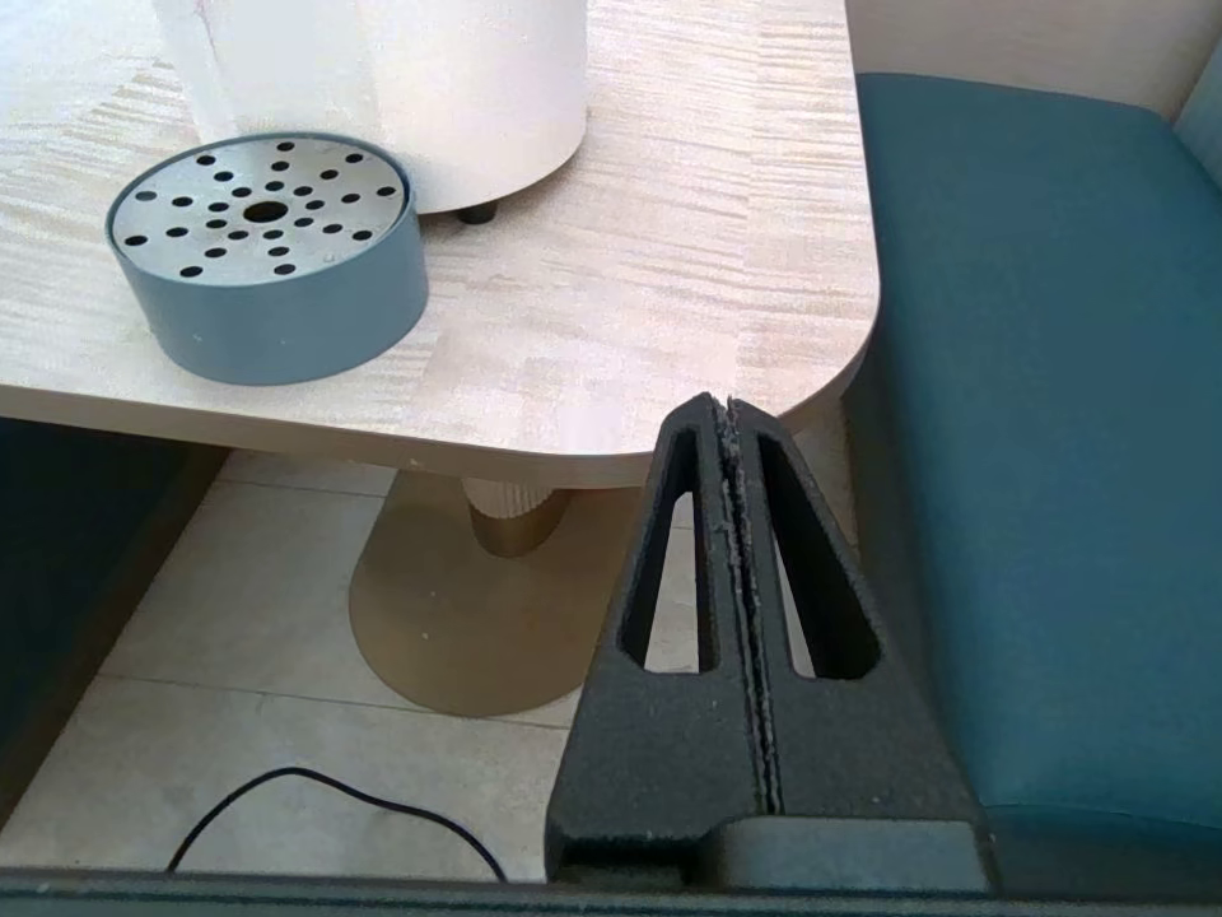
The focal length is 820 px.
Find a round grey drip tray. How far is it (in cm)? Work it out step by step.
Position in the image: (265, 231)
Edges: (134, 289), (417, 227)
Apparent span = √((417 − 134)² + (289 − 227)²) = 290 px
Actual span ≈ 11.1 cm
Distance = focal length × actual span / apparent span = 820 × 11.1 / 290 = 31.4 cm
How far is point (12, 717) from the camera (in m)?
0.857
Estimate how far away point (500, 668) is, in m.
1.028
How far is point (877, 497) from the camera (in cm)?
86.0
